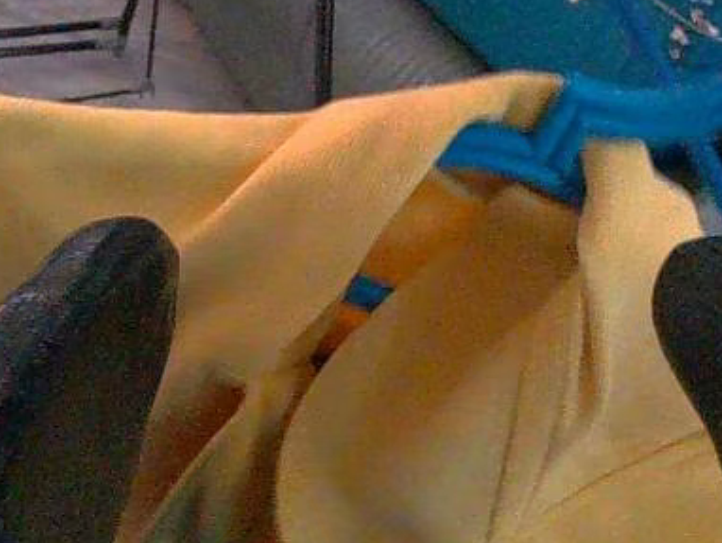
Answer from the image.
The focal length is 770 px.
What's the additional depth of point (577,241) compared with point (97,364)? Tell me briefly.
In this image, point (577,241) is behind point (97,364) by roughly 0.043 meters.
What's the additional depth of point (649,237) compared with point (700,260)? Tell me briefly.
In this image, point (649,237) is behind point (700,260) by roughly 0.028 meters.
distance camera point (329,258)
Tell me briefly.
In this image, the depth of point (329,258) is roughly 0.122 meters.
